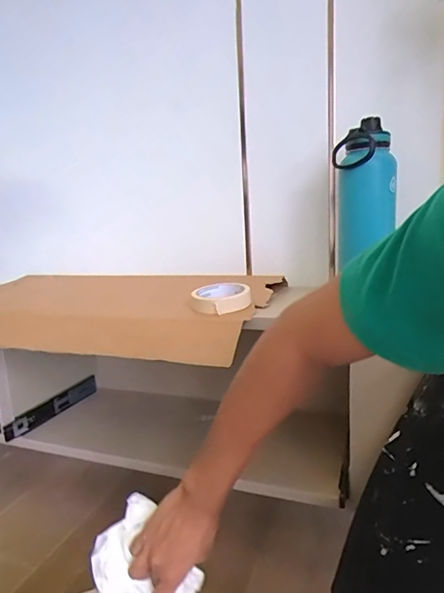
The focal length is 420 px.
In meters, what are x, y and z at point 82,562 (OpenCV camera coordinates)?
(-0.272, 0.518, 0.821)

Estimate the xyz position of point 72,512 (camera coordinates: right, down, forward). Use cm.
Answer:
(-34.3, 49.6, 96.8)

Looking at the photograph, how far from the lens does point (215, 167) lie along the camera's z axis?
1.121m

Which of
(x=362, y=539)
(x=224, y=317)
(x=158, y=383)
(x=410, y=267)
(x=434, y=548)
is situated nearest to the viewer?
(x=410, y=267)

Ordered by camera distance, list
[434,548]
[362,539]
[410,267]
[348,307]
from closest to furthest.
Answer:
[410,267]
[348,307]
[434,548]
[362,539]

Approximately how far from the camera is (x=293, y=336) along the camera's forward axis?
417 mm

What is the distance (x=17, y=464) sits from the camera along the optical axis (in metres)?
1.139

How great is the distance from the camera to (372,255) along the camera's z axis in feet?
1.091

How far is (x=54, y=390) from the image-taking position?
38.45 inches

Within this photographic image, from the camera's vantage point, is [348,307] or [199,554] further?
[199,554]

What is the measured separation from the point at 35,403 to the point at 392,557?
0.760 metres

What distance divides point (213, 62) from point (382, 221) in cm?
48.2

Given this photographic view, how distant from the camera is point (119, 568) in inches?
21.46

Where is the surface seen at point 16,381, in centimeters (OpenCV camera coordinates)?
(-42.8, 17.6, 87.8)

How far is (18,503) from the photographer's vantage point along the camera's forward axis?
3.287ft

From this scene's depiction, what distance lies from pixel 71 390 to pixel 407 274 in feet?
3.035

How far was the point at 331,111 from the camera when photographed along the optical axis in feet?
2.665

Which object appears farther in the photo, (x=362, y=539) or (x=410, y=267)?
(x=362, y=539)

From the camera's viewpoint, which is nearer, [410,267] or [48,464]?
[410,267]

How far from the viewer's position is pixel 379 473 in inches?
22.31

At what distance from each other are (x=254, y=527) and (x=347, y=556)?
363 millimetres

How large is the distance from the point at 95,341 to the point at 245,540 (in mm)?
540

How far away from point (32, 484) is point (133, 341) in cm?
71.8
